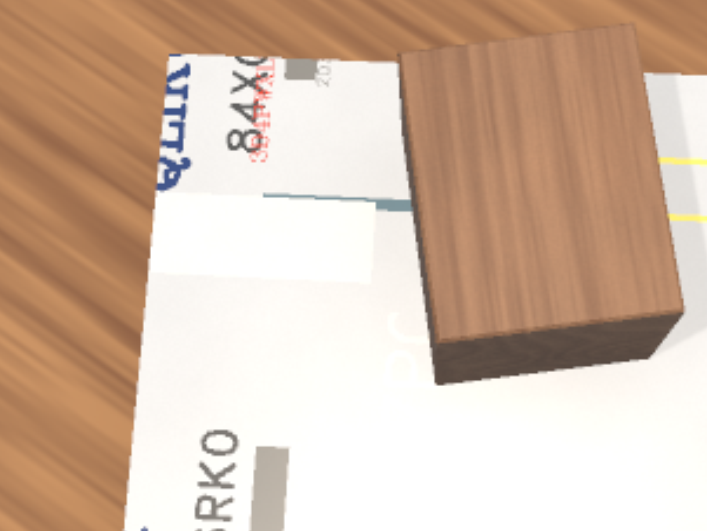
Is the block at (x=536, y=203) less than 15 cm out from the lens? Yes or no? No.
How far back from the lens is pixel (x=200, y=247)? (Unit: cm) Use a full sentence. From the lens, pixel (x=200, y=247) is about 33.9 cm away.
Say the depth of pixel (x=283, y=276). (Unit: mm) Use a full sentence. The depth of pixel (x=283, y=276) is 336 mm.
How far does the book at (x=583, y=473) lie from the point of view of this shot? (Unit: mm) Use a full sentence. The range from the camera to the book at (x=583, y=473) is 320 mm.
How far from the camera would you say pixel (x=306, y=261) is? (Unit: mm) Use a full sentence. The camera is separated from pixel (x=306, y=261) by 337 mm.
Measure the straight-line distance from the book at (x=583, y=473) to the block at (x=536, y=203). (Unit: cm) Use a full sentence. The vector from the book at (x=583, y=473) to the block at (x=536, y=203) has a length of 7.0 cm.
